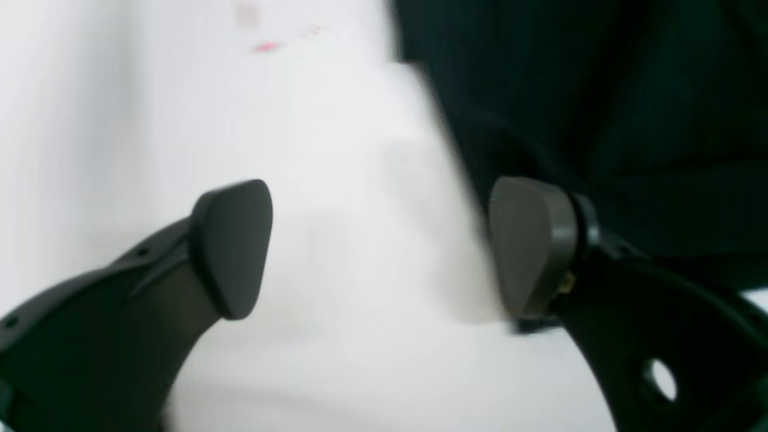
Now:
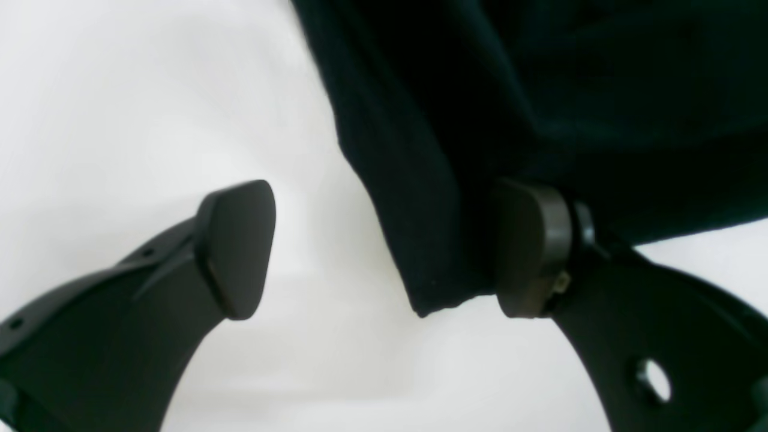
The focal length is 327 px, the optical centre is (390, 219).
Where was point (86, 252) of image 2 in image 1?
[283, 287]
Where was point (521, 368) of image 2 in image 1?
[568, 406]
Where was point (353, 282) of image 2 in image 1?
[451, 328]
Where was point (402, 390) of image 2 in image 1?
[480, 410]
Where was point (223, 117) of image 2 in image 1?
[382, 217]
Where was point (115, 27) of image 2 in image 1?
[326, 163]
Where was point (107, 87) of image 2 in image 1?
[316, 194]
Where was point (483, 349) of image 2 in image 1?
[541, 388]
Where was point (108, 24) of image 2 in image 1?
[323, 161]
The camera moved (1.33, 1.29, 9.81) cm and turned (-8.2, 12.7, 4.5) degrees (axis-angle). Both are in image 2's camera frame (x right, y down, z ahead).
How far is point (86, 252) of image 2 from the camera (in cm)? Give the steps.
Same point in image 1: (283, 287)
Lens distortion: small
Without the rotation = (283, 287) rotated by (8.2, -12.7, -4.5) degrees = (203, 255)
Disparity in x = 203 - 86 = 117 px
Pixels from centre = 203 - 390 = -187 px
Depth = (focal length * move right - pixels from centre * move ahead) / disparity = (327 * 1.33 - (-187) * 9.81) / 117 = (434.91 - (-1834.47)) / 117 = 2269.38 / 117 = 19.4 cm
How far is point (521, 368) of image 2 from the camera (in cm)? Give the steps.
Same point in image 1: (568, 406)
Lens distortion: small
Without the rotation = (568, 406) rotated by (8.2, -12.7, -4.5) degrees = (485, 326)
Disparity in y = 326 - 368 = -42 px
Pixels from centre = 326 - 219 = 107 px
Depth = (focal length * move down - pixels from centre * move ahead) / disparity = (327 * 1.29 - 107 * 9.81) / (-42) = (421.83 - 1049.67) / (-42) = -627.84 / (-42) = 14.9 cm
